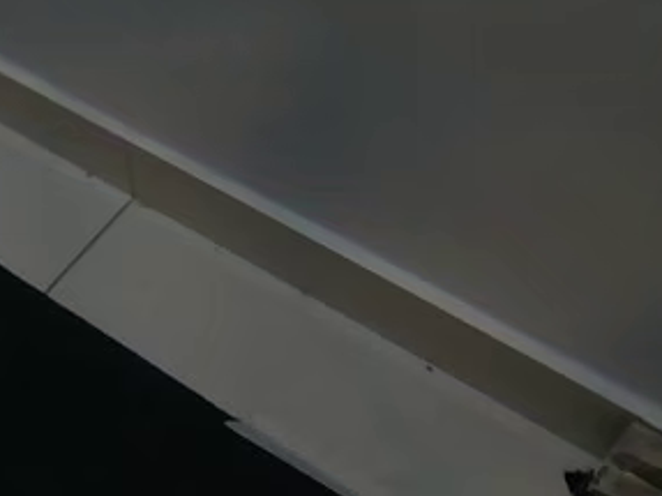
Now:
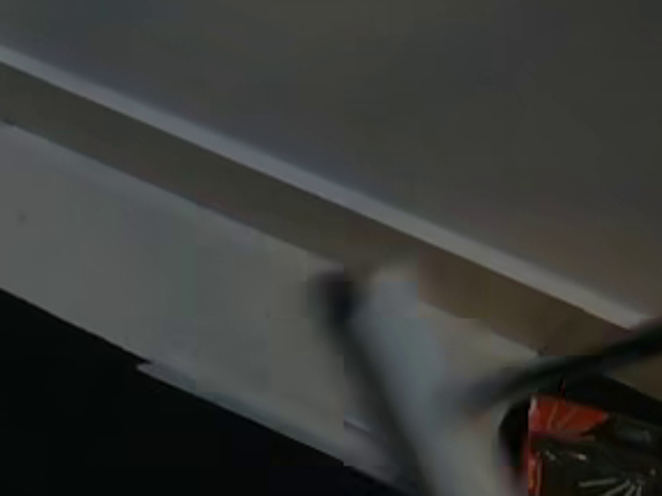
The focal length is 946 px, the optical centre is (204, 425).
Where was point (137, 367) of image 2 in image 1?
[225, 423]
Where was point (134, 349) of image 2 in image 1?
[224, 407]
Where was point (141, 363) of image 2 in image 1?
[229, 420]
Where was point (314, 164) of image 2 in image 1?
[405, 261]
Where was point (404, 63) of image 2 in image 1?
[485, 172]
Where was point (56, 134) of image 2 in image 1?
[187, 219]
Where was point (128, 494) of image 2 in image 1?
out of view
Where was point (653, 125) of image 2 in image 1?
out of view
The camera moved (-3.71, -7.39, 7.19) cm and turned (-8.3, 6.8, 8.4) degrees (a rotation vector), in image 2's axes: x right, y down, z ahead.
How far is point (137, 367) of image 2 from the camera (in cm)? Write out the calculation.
Match in image 1: (225, 423)
Lens distortion: small
Without the rotation = (225, 423) rotated by (8.3, -6.8, -8.4) degrees = (102, 290)
Parallax in y = 290 - 367 = -77 px
Pixels from centre = 290 - 425 = -135 px
Depth = (focal length · move down - pixels from centre · move ahead) / parallax = (946 · (-7.39) - (-135) · 7.19) / (-77) = (-6990.94 - (-970.65)) / (-77) = -6020.29 / (-77) = 78.2 cm
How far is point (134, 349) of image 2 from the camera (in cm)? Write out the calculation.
Match in image 1: (224, 407)
Lens distortion: small
Without the rotation = (224, 407) rotated by (8.3, -6.8, -8.4) degrees = (98, 274)
Parallax in y = 274 - 349 = -75 px
Pixels from centre = 274 - 425 = -151 px
Depth = (focal length · move down - pixels from centre · move ahead) / parallax = (946 · (-7.39) - (-151) · 7.19) / (-75) = (-6990.94 - (-1085.69)) / (-75) = -5905.25 / (-75) = 78.7 cm
